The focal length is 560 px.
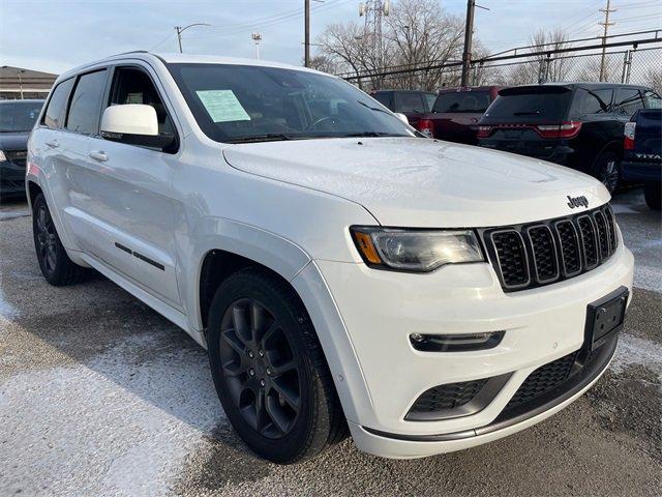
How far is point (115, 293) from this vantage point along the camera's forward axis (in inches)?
180

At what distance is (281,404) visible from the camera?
2.34 metres

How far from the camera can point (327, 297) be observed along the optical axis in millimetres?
1912

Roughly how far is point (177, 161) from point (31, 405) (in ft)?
4.74

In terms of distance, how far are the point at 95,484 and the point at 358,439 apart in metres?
1.10

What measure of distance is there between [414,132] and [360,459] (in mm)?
2152

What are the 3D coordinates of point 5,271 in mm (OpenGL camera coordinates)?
(-3028, -217, -5246)

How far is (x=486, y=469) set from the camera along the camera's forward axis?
7.66 ft

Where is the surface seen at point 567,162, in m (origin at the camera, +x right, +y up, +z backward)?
(3.23, 1.18, -7.70)

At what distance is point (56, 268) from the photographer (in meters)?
4.61

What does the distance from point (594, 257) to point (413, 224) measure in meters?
0.89

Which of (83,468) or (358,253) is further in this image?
(83,468)

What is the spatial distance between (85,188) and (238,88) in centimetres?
140

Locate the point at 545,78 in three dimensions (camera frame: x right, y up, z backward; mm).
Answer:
(6135, 4863, -16109)

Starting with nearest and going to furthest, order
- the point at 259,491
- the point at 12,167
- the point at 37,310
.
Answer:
the point at 259,491
the point at 37,310
the point at 12,167

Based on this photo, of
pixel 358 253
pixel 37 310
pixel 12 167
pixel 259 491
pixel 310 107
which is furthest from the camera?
pixel 12 167

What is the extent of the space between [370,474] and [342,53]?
44304mm

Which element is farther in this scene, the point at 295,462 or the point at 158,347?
the point at 158,347

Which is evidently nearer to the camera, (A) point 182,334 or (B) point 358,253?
(B) point 358,253

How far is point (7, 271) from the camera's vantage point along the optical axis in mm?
5246

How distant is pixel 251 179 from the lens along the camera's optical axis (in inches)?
90.8

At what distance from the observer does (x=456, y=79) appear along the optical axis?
2891 cm

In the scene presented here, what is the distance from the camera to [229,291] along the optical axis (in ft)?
7.75
